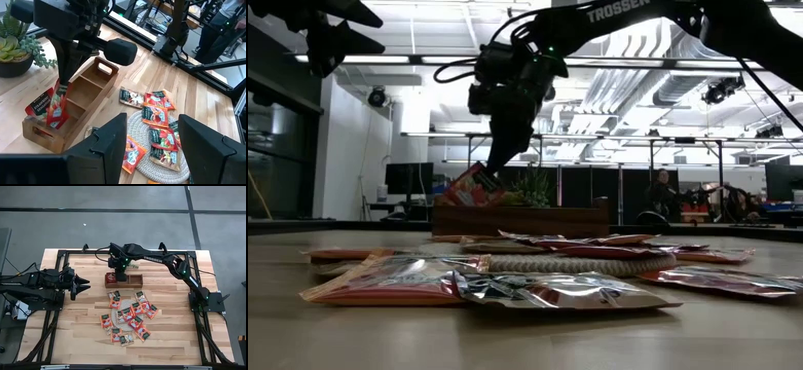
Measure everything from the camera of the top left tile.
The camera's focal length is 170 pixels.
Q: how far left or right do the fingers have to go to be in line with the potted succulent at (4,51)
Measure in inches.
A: Close to 10.6 inches left.
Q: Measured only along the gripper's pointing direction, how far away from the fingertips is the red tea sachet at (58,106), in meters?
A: Roughly 0.168 meters ahead of the tips.
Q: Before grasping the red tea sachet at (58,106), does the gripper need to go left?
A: yes
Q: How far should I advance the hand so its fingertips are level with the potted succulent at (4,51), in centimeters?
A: Around 22.0 centimeters forward.
